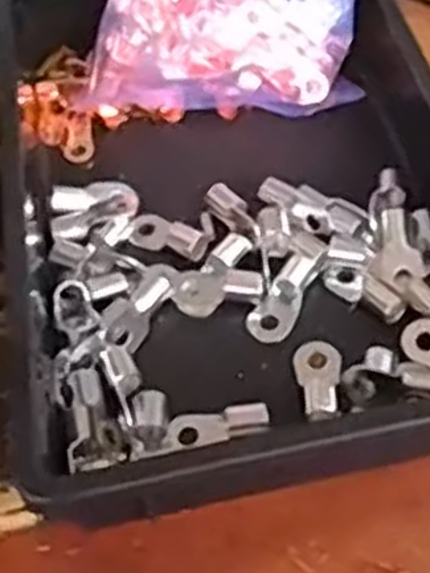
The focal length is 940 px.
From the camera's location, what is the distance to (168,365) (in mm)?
486

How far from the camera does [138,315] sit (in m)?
0.495

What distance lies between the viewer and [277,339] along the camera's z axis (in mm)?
495

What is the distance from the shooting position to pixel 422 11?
2.157 feet

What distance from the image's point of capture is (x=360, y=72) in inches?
25.16

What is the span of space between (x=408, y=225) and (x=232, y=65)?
15.5 centimetres

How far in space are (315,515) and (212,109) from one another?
0.921ft

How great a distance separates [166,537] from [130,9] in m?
0.315

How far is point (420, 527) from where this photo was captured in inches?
16.83

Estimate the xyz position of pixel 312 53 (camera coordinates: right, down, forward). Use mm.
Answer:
(62, -147, 583)

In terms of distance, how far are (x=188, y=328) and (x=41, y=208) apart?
0.373 ft

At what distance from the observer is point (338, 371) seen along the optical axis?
18.46 inches

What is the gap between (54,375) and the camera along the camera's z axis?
47.0cm

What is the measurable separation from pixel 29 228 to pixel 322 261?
163mm

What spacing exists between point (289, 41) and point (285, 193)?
0.105 meters

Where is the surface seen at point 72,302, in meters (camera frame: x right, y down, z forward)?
(-0.075, 0.008, 0.505)

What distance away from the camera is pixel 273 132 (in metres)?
0.609

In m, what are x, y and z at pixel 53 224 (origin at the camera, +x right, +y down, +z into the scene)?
(-0.091, -0.036, 0.539)
